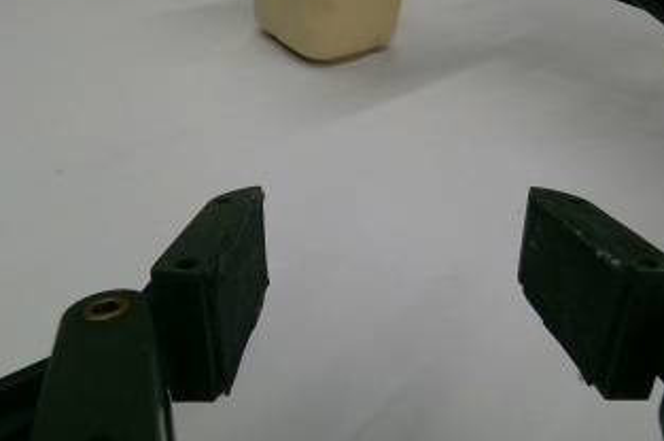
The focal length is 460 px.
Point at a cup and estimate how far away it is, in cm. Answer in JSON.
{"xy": [332, 7], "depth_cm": 27.4}
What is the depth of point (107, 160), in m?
0.21
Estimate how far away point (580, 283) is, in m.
0.08
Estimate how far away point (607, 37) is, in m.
0.41
